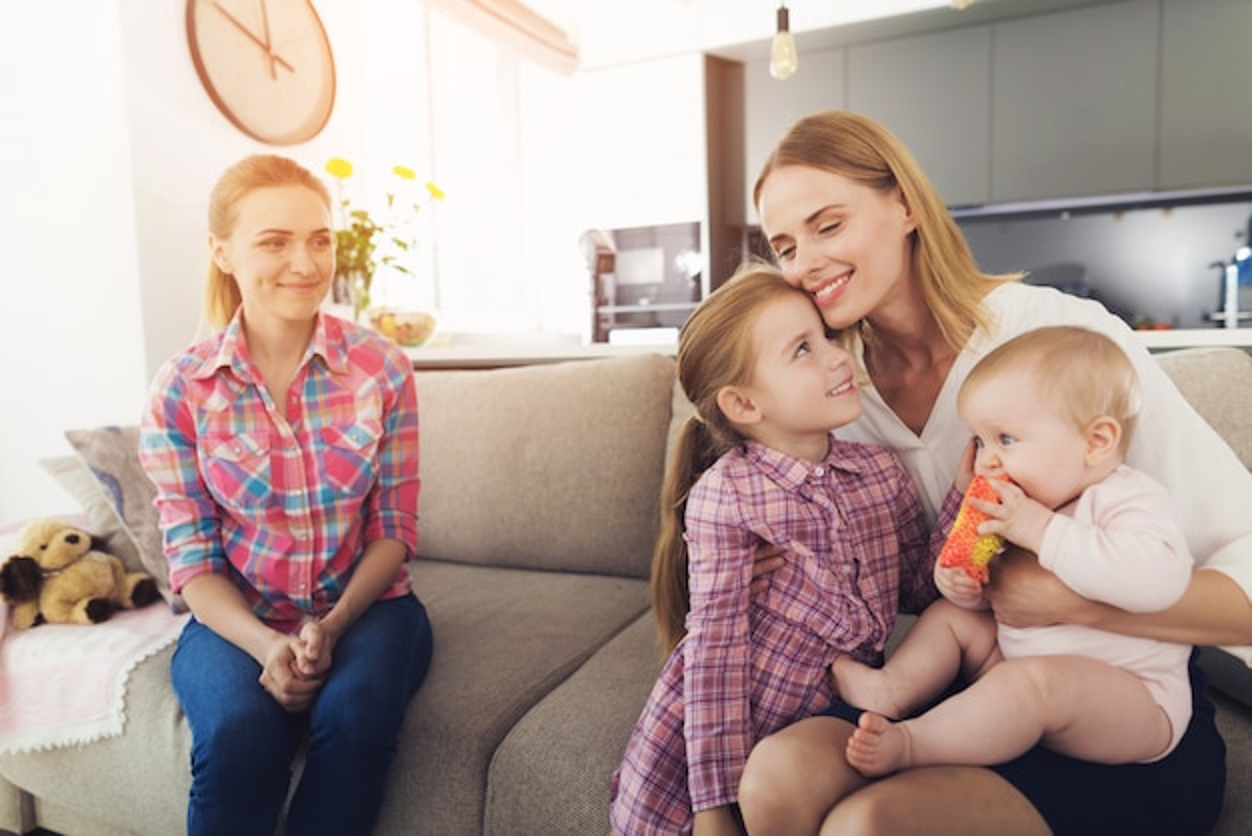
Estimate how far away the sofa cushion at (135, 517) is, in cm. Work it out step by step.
Edge pixels: (75, 429), (185, 610)
Real size ≈ 40.5 cm
Size in the image = √((185 - 75)² + (610 - 429)²) = 212 px
Focal length ≈ 840 px
Depth = focal length × real size / size in the image = 840 × 40.5 / 212 = 160.5 cm
